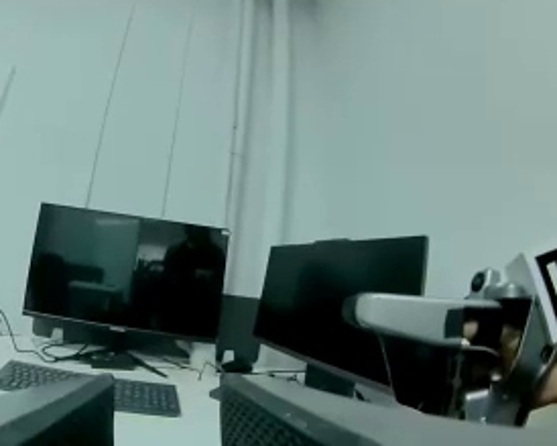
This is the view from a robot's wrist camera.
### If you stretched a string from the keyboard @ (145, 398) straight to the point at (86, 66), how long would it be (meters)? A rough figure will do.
approx. 1.33 m

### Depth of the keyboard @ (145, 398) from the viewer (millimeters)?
approx. 578 mm

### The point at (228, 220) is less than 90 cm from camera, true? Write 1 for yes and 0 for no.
0

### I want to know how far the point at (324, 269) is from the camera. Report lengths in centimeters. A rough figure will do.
approx. 86 cm

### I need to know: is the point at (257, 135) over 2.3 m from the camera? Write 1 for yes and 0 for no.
0

